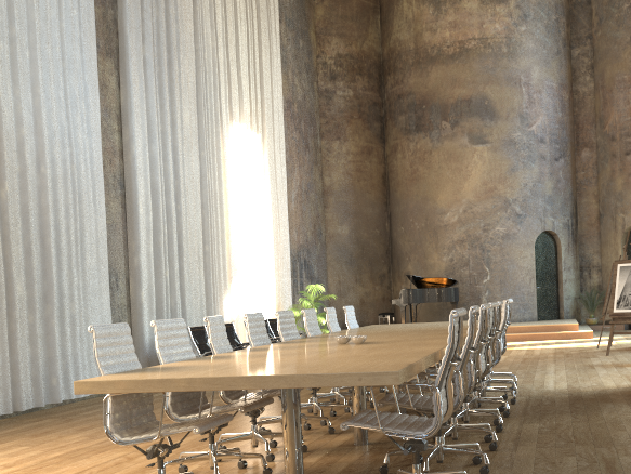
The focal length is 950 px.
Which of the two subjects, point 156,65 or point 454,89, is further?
point 454,89

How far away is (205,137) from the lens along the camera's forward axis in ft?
52.8

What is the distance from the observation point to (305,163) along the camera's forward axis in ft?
76.5

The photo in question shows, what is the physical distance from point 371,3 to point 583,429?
2046 centimetres

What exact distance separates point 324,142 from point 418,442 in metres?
20.5

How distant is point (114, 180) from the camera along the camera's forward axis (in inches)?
520

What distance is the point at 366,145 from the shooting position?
25554 millimetres

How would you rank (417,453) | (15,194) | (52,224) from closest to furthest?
1. (417,453)
2. (15,194)
3. (52,224)

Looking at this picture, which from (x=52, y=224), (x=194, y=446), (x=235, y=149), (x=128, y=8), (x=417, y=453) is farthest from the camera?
(x=235, y=149)

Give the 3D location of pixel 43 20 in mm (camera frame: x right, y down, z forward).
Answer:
(-3096, -2459, 11445)

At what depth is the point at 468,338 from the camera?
5.54 meters

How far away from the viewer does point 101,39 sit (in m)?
13.2

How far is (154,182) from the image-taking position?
1406 centimetres

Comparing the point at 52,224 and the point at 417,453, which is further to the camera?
the point at 52,224

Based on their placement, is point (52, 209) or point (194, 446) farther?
point (52, 209)

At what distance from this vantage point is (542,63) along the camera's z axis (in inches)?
951

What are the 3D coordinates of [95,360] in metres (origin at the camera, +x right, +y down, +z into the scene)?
(-1.15, 0.66, 5.05)

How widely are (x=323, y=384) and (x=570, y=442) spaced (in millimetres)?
2999

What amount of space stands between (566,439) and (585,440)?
14cm

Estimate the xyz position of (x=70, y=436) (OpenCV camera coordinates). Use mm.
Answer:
(-2160, 1768, 8433)

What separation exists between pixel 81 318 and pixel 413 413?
188 inches

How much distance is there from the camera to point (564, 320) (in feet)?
75.5

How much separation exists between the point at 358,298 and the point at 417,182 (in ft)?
11.1
